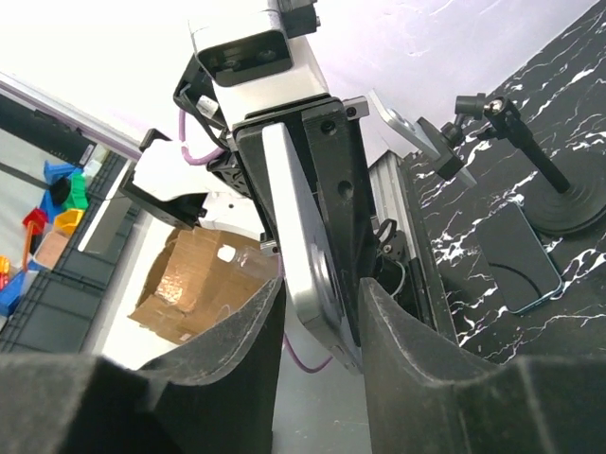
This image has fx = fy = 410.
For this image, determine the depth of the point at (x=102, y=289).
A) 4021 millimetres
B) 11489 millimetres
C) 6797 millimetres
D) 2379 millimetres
D) 2379 millimetres
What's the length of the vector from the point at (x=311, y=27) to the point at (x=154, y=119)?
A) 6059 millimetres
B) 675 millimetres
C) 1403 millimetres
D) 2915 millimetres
B) 675 millimetres
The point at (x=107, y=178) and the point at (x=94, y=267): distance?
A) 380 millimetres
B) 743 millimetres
B) 743 millimetres
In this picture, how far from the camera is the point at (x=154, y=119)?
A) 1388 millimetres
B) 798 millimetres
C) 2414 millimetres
B) 798 millimetres
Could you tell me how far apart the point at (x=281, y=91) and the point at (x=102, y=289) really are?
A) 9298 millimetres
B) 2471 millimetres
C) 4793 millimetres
B) 2471 millimetres
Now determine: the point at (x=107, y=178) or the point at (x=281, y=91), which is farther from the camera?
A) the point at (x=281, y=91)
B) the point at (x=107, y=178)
B) the point at (x=107, y=178)
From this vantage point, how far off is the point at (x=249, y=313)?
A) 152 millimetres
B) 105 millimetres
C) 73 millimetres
B) 105 millimetres
